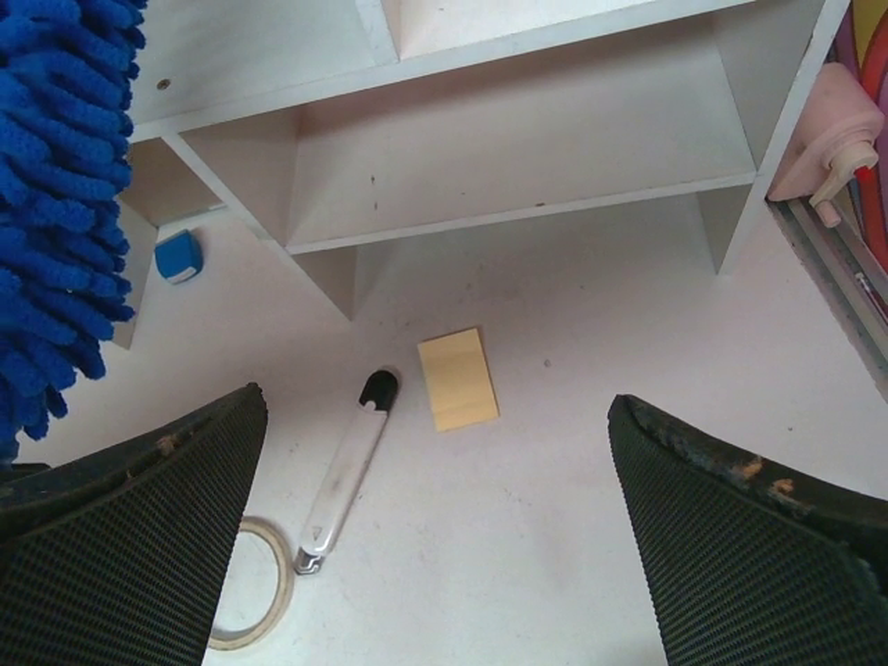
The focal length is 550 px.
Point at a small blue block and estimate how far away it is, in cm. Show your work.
Location: (176, 255)
Edges: (159, 268), (200, 248)
Size in pixels = sqrt((200 - 159)^2 + (268 - 248)^2) = 46 px
Actual size ≈ 4.6 cm
Depth = focal length * actual size / size in pixels = 550 * 4.6 / 46 = 55.0 cm
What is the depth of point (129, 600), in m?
0.086
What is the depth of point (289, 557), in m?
0.424
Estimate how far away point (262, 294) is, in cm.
54.0
